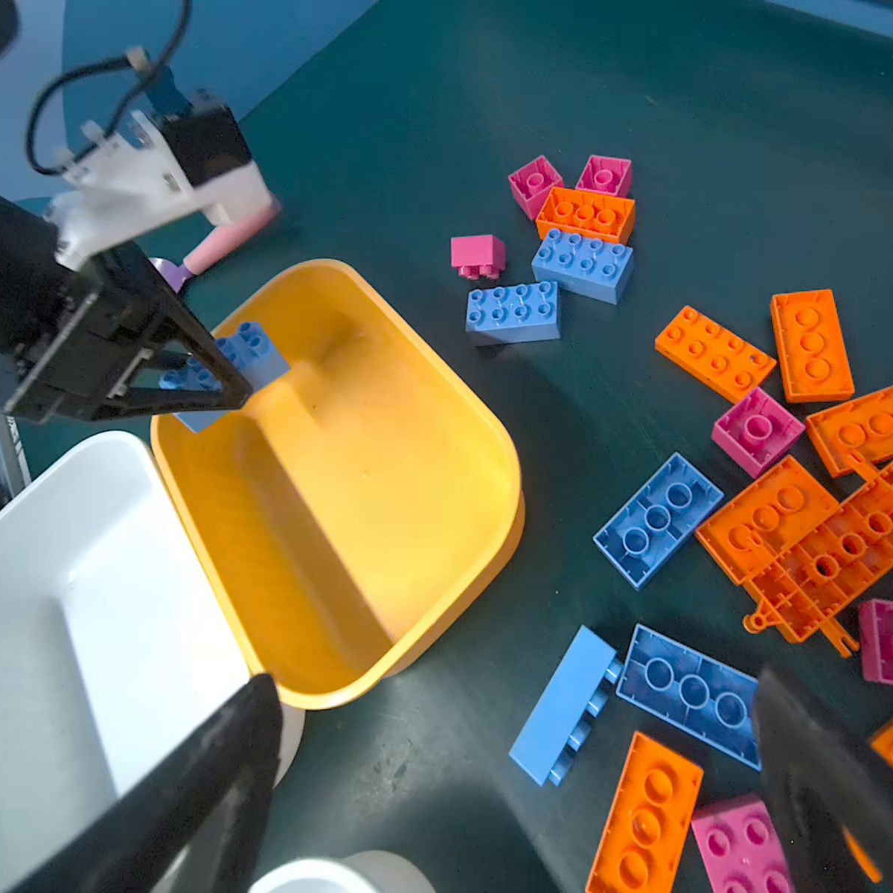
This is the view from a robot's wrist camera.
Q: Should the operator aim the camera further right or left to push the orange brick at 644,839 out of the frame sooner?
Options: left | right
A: left
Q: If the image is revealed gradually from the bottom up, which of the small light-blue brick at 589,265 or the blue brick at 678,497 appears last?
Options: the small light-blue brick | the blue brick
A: the small light-blue brick
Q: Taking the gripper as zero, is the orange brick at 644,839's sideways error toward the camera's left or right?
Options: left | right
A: right
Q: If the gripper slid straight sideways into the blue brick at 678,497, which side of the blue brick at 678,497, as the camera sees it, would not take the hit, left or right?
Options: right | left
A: right
